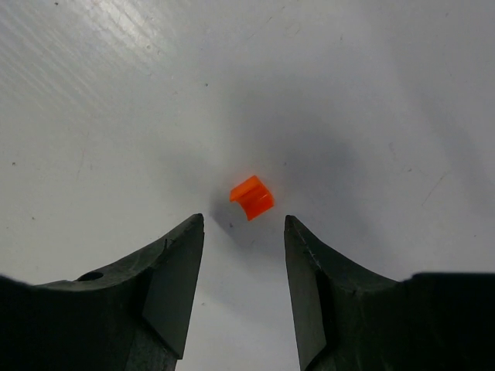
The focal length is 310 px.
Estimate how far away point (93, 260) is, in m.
0.181
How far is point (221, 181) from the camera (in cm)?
15.3
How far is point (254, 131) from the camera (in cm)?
14.0
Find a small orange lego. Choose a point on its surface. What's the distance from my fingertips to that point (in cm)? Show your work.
Where the fingertips would meet: at (242, 221), depth ≈ 14.9 cm
Small orange lego: at (251, 198), depth ≈ 15.2 cm
Forward = object depth − fingertip depth = 15.2 − 14.9 = 0.3 cm
Right of the fingertips ≈ 0.4 cm
Down from the fingertips ≈ -1.1 cm
Distance = √(forward² + right² + down²) = √(0.3² + 0.4² + (-1.1)²) = 1.2 cm
